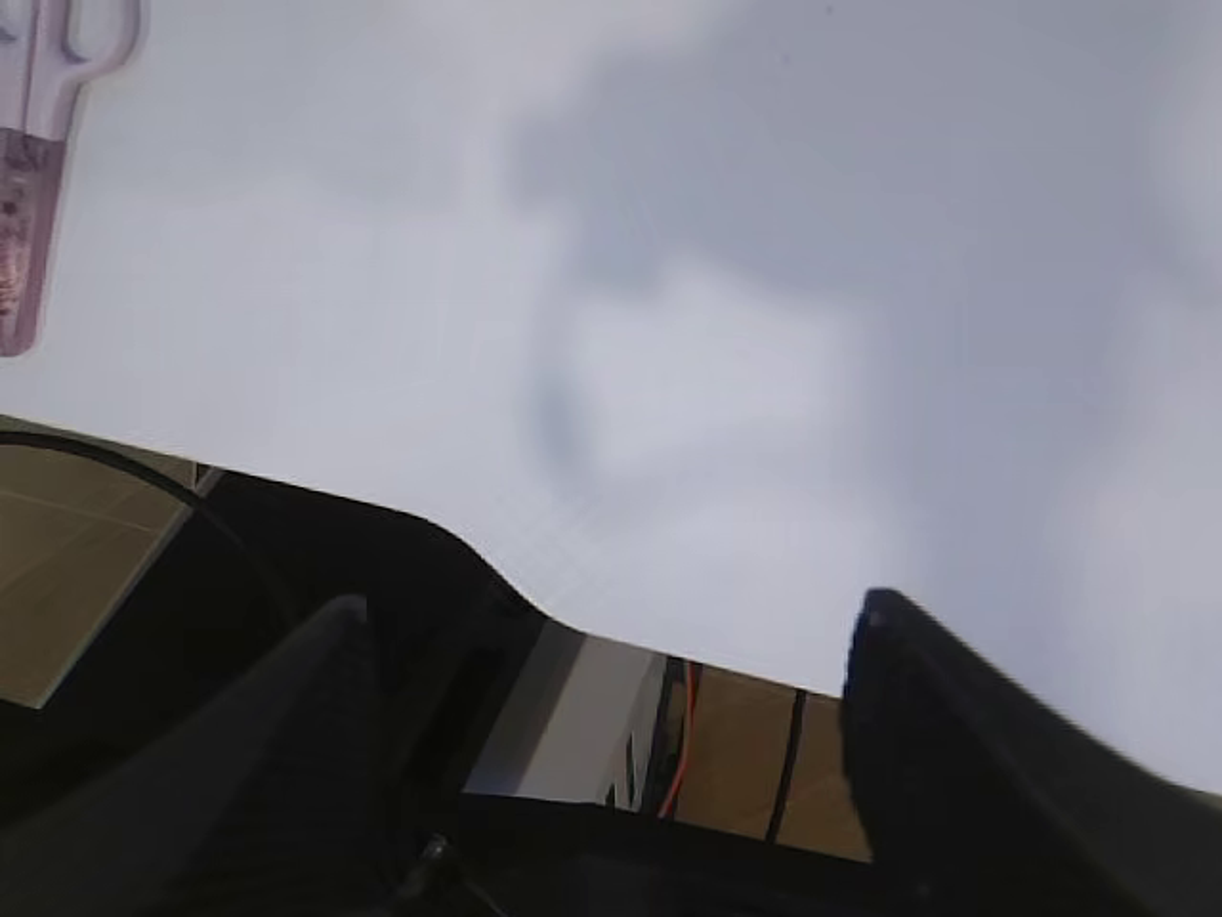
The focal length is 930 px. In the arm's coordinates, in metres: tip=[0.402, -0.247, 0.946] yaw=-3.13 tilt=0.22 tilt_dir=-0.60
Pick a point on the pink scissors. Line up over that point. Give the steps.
Pink scissors: at (44, 75)
Where the gripper would land: (691, 353)
Error right in the image ≈ -0.188 m
Error up in the image ≈ 0.074 m
Image right, in the arm's axes = (cos(yaw), sin(yaw)) = (cos(-3.13), sin(-3.13)) = (-1.000, -0.012)
Image up, in the arm's axes = (-sin(yaw), cos(yaw)) = (0.012, -1.000)
Move = error right × image right + error up × image up = -0.188 × (-1.000, -0.012) + 0.074 × (0.012, -1.000) = (0.189, -0.072) m
New position = tip + move = (0.402, -0.247) + (0.189, -0.072) = (0.591, -0.319) m
Length of the move = √(0.189² + (-0.072)²) = 0.202 m
Lined up before moving (within 0.02 m)? 0.202 ≥ 0.02, so no
